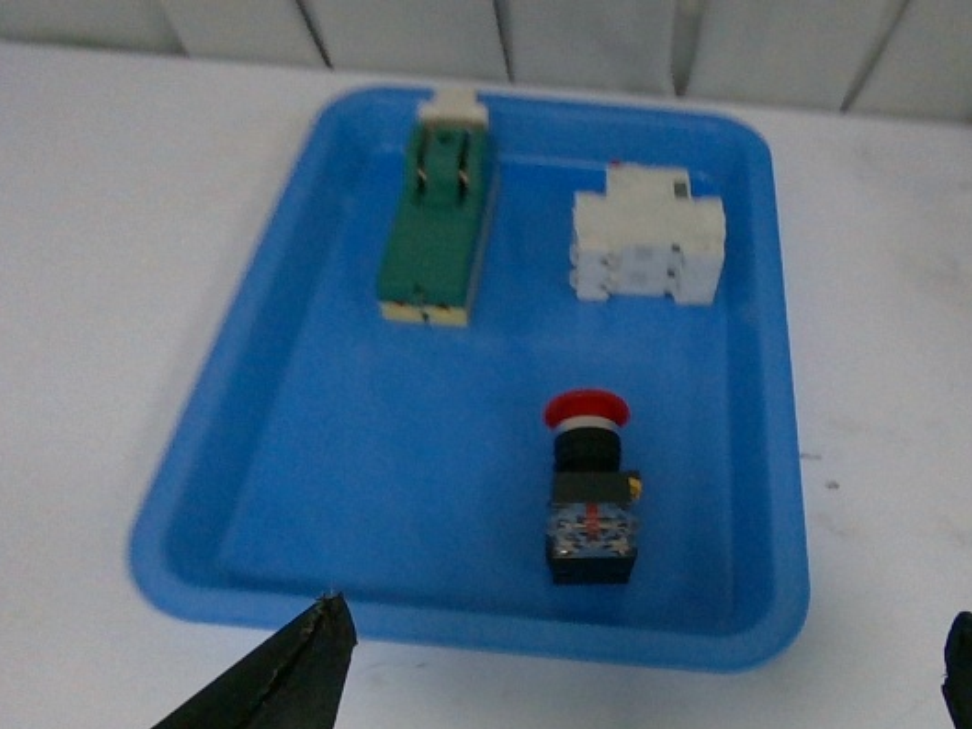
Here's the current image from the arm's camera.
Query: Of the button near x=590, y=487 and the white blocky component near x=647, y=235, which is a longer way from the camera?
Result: The white blocky component
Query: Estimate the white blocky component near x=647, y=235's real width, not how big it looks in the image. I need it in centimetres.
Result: 7.7 cm
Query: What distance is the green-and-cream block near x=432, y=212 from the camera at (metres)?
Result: 0.388 m
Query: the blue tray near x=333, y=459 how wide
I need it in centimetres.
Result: 26.0 cm
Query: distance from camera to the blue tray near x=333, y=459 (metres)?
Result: 0.341 m
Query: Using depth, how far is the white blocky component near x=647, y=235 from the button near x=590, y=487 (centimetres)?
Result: 15.0 cm
